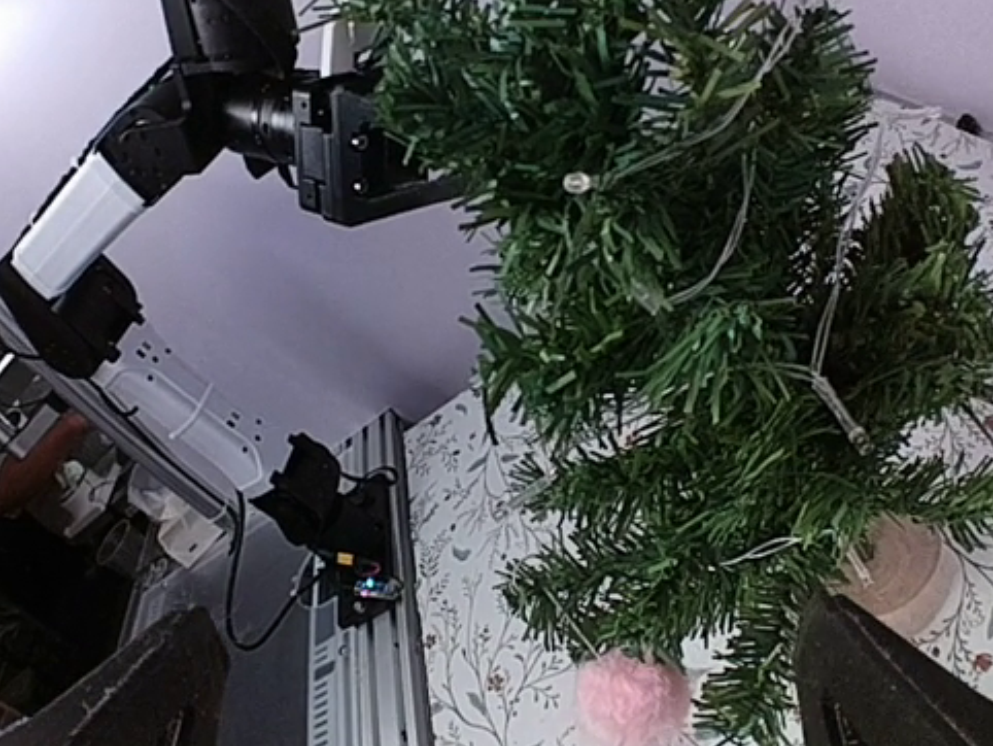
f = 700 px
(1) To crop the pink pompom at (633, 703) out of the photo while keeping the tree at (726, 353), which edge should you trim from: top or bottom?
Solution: bottom
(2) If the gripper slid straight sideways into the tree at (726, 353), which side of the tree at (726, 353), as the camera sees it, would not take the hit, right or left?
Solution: right
